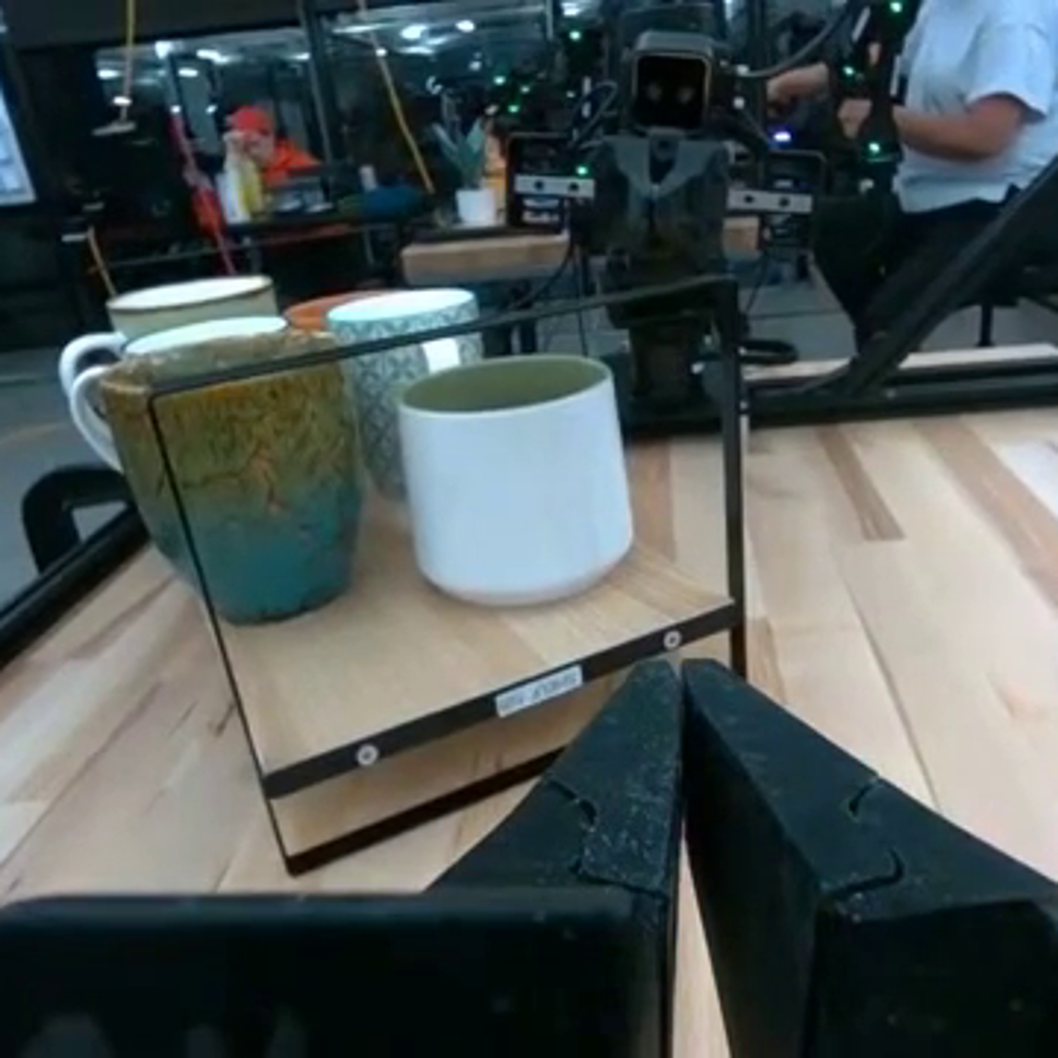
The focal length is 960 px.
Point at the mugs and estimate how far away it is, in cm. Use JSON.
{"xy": [515, 474], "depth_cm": 38.9}
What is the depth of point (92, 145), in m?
4.28
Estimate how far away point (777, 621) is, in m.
0.47
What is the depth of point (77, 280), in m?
4.62
